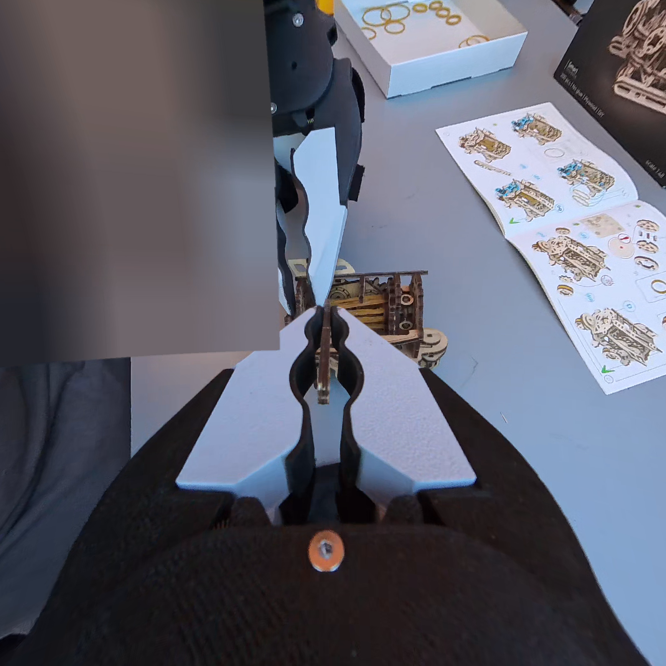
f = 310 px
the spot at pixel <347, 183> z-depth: 7 inches
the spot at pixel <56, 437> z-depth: 9 inches
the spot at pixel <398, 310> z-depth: 7 inches
